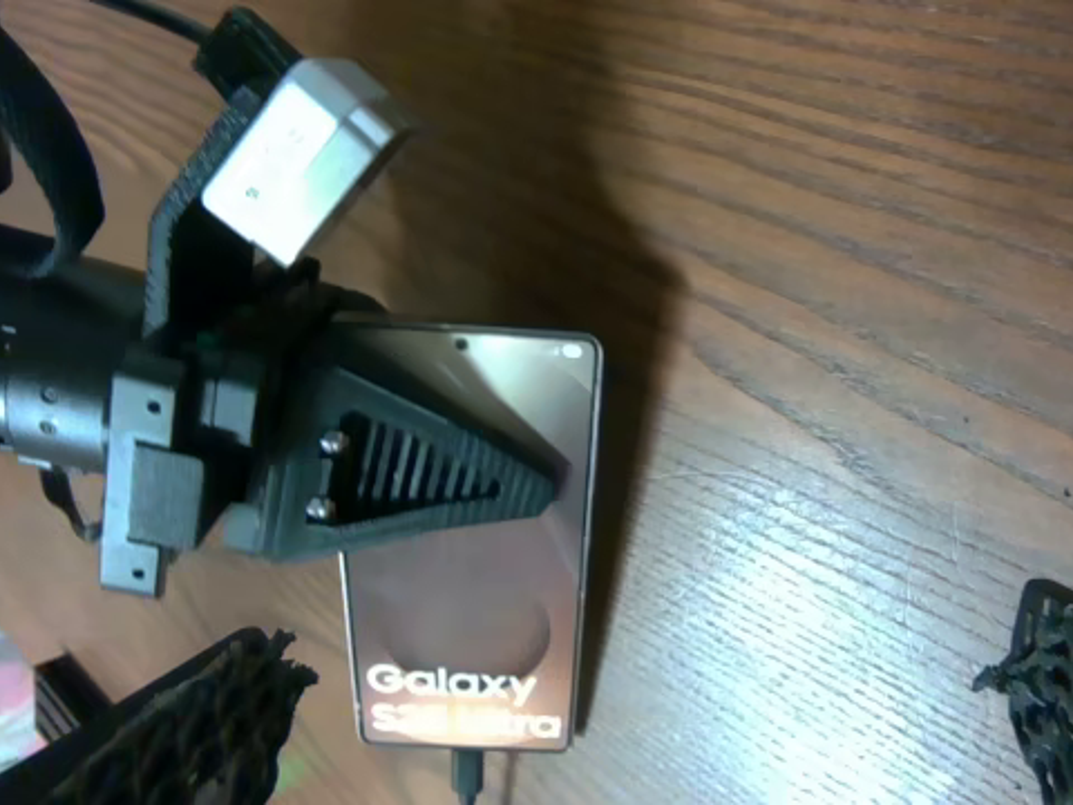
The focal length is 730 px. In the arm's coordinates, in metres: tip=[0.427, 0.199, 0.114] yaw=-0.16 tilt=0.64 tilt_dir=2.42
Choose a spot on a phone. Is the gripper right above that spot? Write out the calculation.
Phone: at (463, 595)
Spot straight below the gripper: (862, 489)
Offset right in the picture ≈ -0.114 m
Offset up in the picture ≈ -0.043 m
Picture right, in the arm's axes = (cos(yaw), sin(yaw)) = (cos(-0.16), sin(-0.16)) = (0.987, -0.159)
Picture up, in the arm's axes = (-sin(yaw), cos(yaw)) = (0.159, 0.987)
Move = offset right · picture right + offset up · picture up = -0.114 · (0.987, -0.159) + (-0.043) · (0.159, 0.987) = (-0.119, -0.024) m
New position = tip + move = (0.427, 0.199) + (-0.119, -0.024) = (0.308, 0.175) m
Length of the move = √((-0.119)² + (-0.024)²) = 0.121 m
Lined up (within 0.02 m)? 0.121 ≥ 0.02, so no
